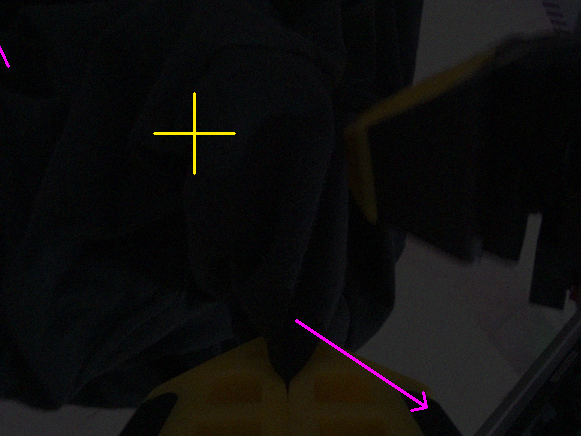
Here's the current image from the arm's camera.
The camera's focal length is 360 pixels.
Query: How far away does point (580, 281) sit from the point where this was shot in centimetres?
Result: 9.3
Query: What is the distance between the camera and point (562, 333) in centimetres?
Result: 31.2
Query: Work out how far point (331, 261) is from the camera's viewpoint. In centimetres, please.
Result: 8.1
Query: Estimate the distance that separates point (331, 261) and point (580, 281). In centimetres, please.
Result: 6.8
